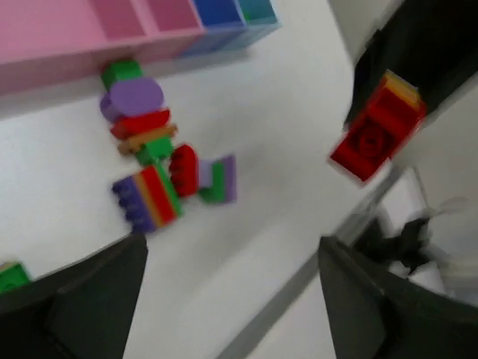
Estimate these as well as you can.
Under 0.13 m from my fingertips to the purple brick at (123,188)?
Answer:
no
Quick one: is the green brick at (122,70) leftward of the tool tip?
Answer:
yes
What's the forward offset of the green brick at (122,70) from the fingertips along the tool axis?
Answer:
about 0.259 m
